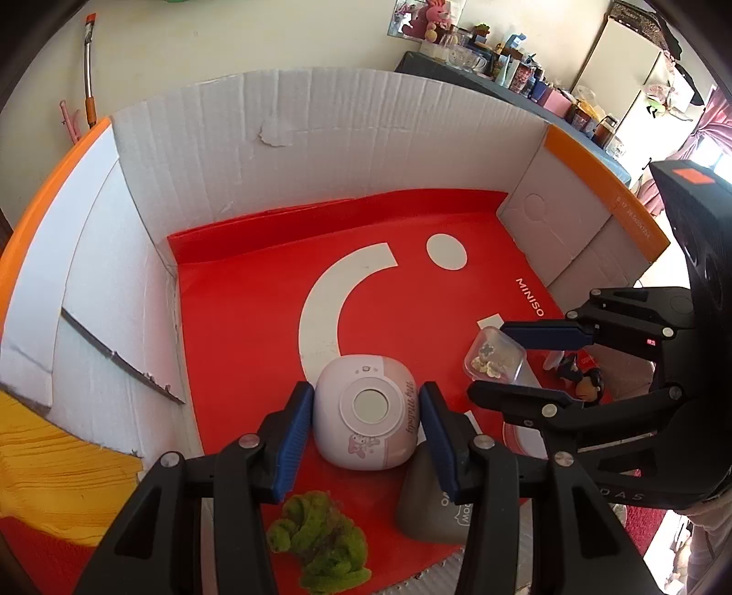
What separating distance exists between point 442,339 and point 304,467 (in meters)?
0.103

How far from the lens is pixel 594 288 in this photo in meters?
0.162

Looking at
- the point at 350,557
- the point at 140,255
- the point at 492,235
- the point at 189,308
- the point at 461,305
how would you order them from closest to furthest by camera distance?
the point at 350,557 < the point at 140,255 < the point at 189,308 < the point at 461,305 < the point at 492,235

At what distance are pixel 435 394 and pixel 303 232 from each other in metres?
0.125

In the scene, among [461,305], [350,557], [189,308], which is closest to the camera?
[350,557]

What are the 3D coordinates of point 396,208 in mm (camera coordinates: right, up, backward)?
(21, 77, -186)

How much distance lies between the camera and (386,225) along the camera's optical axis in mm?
191

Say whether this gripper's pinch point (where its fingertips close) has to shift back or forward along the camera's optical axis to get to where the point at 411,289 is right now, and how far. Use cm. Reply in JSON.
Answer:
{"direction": "forward", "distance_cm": 4.3}

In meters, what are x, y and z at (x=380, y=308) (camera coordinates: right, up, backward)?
(0.008, 0.006, -0.163)

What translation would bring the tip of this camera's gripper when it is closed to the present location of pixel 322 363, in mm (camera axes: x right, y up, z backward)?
(-22, 11, -10)

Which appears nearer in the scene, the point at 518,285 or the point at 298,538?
the point at 298,538

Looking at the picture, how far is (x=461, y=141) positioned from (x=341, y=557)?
0.757ft

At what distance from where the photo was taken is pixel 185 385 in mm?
119

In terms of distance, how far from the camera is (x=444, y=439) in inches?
3.20

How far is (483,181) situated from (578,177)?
0.080 meters

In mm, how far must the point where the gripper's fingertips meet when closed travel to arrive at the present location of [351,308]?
50

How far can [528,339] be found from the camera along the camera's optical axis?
0.483 ft

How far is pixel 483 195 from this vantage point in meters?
0.203

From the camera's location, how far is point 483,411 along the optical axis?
5.56 inches

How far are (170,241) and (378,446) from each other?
15.0 centimetres

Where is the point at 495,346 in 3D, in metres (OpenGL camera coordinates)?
(0.074, -0.017, -0.149)

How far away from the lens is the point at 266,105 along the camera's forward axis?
9.6 cm

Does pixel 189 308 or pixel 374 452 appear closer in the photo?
pixel 374 452

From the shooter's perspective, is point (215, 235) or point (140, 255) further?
point (215, 235)

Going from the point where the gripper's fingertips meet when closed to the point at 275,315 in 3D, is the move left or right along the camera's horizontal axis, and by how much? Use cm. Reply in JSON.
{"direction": "left", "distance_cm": 4.9}

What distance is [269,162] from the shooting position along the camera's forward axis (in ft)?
0.404

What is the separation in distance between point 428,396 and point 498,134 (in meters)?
0.181
